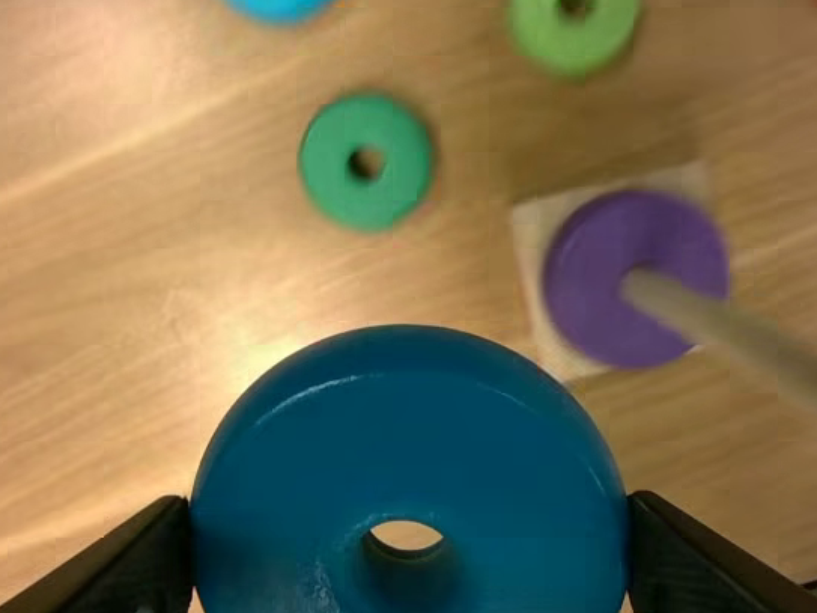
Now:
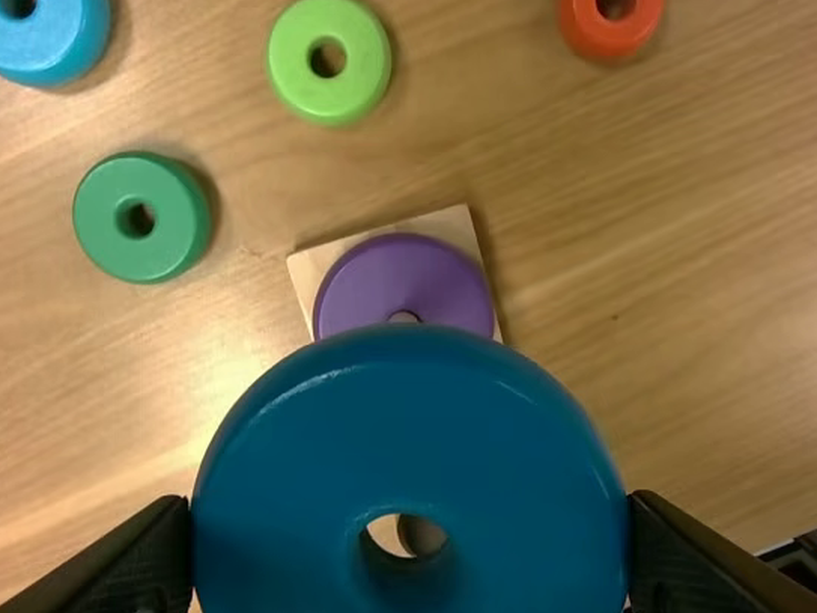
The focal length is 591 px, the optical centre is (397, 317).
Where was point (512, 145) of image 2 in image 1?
[747, 103]
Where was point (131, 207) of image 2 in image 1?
[359, 152]
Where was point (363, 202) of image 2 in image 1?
[587, 156]
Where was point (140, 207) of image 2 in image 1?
[368, 152]
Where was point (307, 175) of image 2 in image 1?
[534, 126]
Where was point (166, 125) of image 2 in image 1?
[395, 69]
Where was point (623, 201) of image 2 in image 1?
out of view
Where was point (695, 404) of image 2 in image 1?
out of view
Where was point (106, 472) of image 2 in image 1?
hidden
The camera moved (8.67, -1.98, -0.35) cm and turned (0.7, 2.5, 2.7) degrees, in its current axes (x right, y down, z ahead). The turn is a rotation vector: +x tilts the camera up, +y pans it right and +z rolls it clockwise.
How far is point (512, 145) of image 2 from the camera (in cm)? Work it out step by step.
Match in image 1: (747, 103)
Lens distortion: small
Corrected for the turn = (747, 103) rotated by (-0.7, -2.5, -2.7) degrees = (702, 101)
Parallax in x = 702 − 512 = 190 px
Pixels from centre = 702 − 397 = 305 px
Depth = (focal length × move right − pixels from centre × move ahead) ÷ parallax = (591 × 8.67 − 305 × (-0.35)) ÷ 190 = (5123.97 − (-106.75)) ÷ 190 = 5230.72 ÷ 190 = 27.5 cm
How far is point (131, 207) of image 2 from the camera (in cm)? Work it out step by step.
Match in image 1: (359, 152)
Lens distortion: small
Corrected for the turn = (359, 152) rotated by (-0.7, -2.5, -2.7) degrees = (326, 162)
Parallax in x = 326 − 131 = 195 px
Pixels from centre = 326 − 397 = -71 px
Depth = (focal length × move right − pixels from centre × move ahead) ÷ parallax = (591 × 8.67 − (-71) × (-0.35)) ÷ 195 = (5123.97 − 24.85) ÷ 195 = 5099.12 ÷ 195 = 26.1 cm
